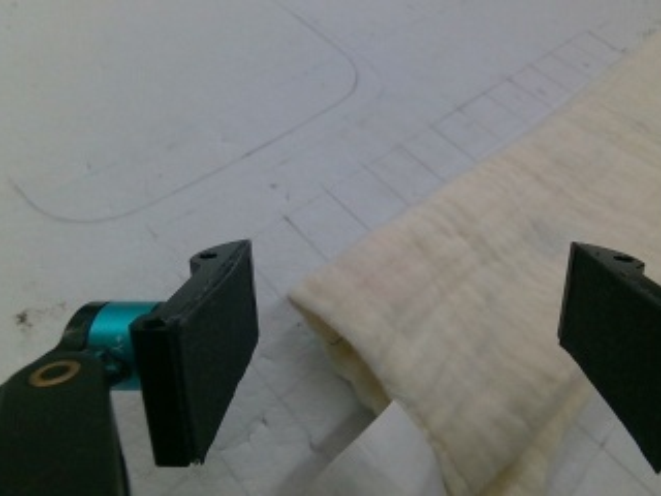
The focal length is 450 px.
How far away does the surface at column 356, row 418 sit from the point where this was shot, in cm? Answer in a sentence.
The surface at column 356, row 418 lies at roughly 12 cm from the camera.
the surface at column 261, row 354 further than 7 cm from cam
Answer yes or no.
yes
For this image, determine the depth of the surface at column 602, row 71. Give it in cm. Answer in a sentence.
Relative to the camera, the surface at column 602, row 71 sits at a depth of 22 cm.
The surface at column 122, row 263 and the surface at column 242, row 162: which one is nearer to the camera? Answer in a sentence.
Between the surface at column 122, row 263 and the surface at column 242, row 162, the one that comes first in depth is the surface at column 122, row 263.
From the camera's point of view, is the surface at column 232, row 178 or the surface at column 407, row 246 farther away? Answer in a sentence.
Comparing the surface at column 407, row 246 with the surface at column 232, row 178, the object at greater depth is the surface at column 232, row 178.
Can you estimate how far the surface at column 122, row 263 is from the surface at column 232, row 178, in cm? Answer in a sentence.
The estimated distance from the surface at column 122, row 263 to the surface at column 232, row 178 is 5 cm.
